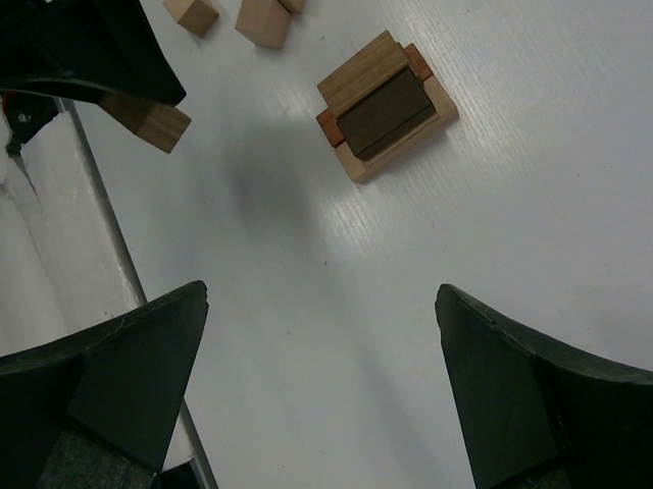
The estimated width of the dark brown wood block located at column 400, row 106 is 3.4cm.
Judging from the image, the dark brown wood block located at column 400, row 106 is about 5.8cm long.
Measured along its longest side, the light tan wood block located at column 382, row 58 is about 5.9cm.
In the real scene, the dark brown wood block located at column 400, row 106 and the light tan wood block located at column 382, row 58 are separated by 3.5cm, point to point.
